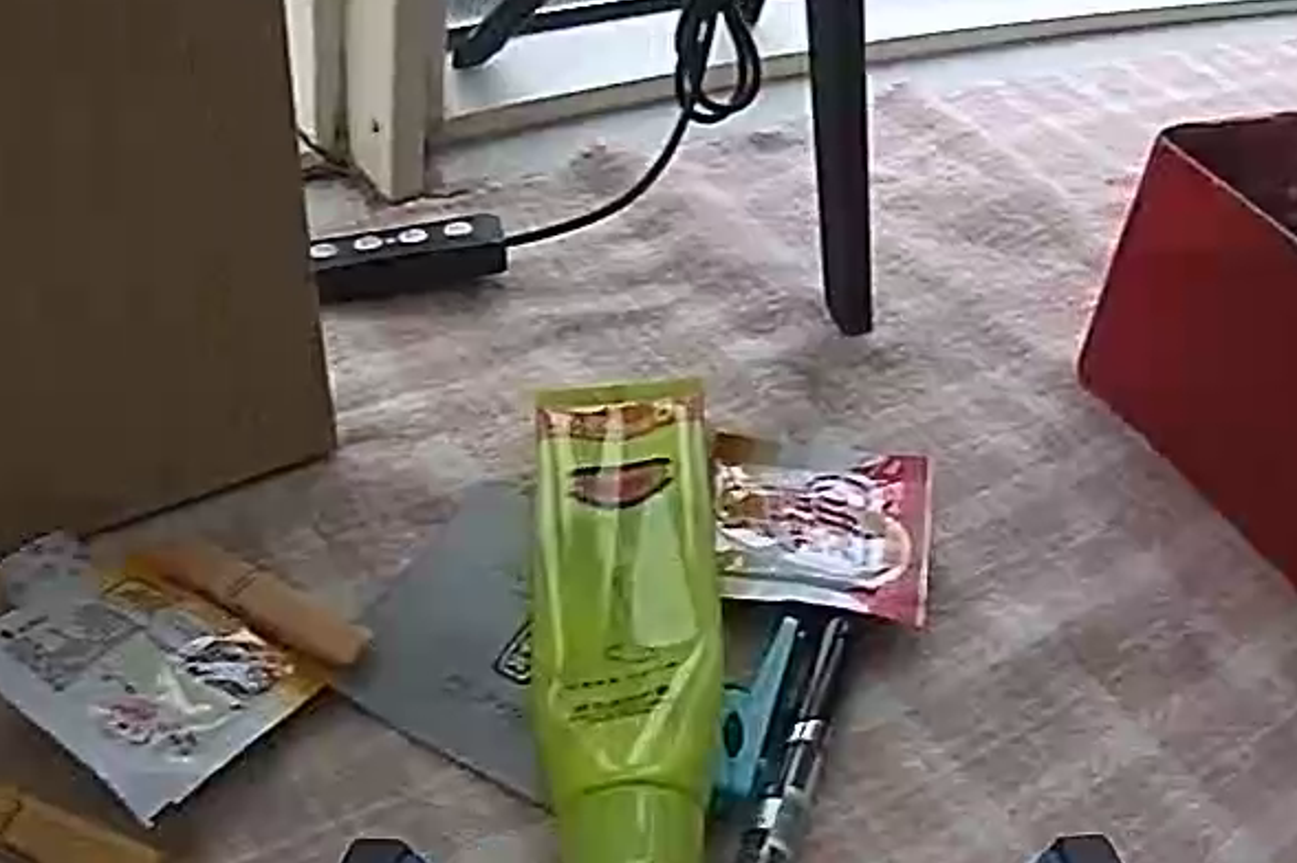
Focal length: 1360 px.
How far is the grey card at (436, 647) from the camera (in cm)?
31.0
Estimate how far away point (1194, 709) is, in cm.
32.3
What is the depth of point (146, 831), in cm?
25.6
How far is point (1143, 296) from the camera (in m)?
0.38
